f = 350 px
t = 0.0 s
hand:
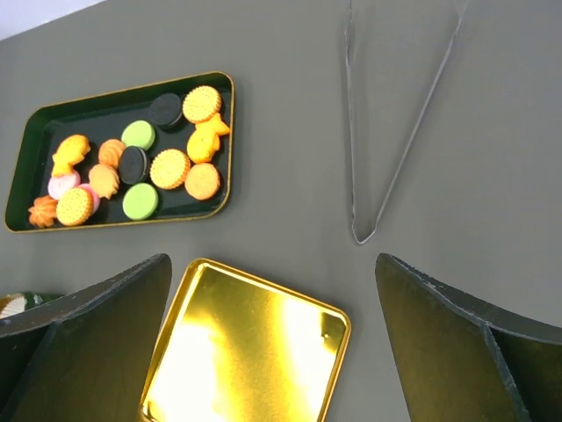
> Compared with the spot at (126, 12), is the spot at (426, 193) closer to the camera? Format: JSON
{"result": true}
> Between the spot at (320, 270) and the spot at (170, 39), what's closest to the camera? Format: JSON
{"result": "spot at (320, 270)"}
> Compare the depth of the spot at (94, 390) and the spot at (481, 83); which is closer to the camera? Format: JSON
{"result": "spot at (94, 390)"}
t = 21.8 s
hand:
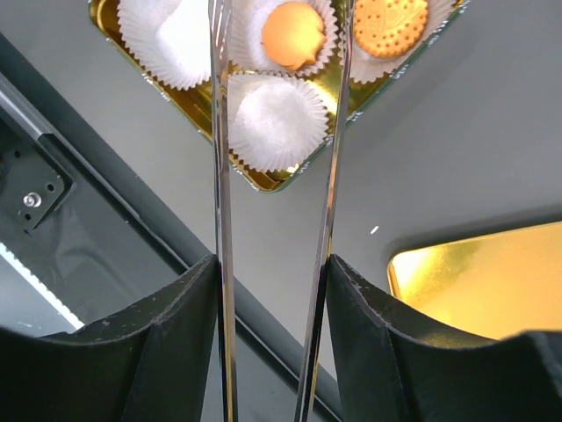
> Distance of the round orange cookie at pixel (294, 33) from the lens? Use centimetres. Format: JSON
{"result_cm": 22.1}
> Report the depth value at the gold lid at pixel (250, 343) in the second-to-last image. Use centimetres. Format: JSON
{"result_cm": 33.2}
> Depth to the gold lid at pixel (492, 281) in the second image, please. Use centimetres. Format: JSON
{"result_cm": 26.9}
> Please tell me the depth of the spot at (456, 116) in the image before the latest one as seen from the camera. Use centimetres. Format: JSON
{"result_cm": 33.6}
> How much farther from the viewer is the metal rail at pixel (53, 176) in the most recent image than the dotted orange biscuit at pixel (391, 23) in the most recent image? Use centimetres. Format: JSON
{"result_cm": 8.2}
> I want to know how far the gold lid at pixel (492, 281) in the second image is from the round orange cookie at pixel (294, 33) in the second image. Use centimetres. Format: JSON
{"result_cm": 23.7}
